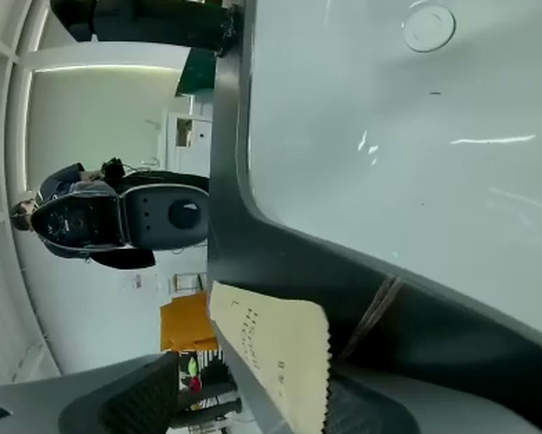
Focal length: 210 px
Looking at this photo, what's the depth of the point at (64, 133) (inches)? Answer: 67.8 inches
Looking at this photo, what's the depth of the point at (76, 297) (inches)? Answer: 74.1 inches
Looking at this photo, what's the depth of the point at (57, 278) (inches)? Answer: 68.8 inches
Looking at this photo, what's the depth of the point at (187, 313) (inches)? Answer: 56.9 inches
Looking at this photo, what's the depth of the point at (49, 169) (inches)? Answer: 65.7 inches
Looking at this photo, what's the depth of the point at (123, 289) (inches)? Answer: 86.8 inches
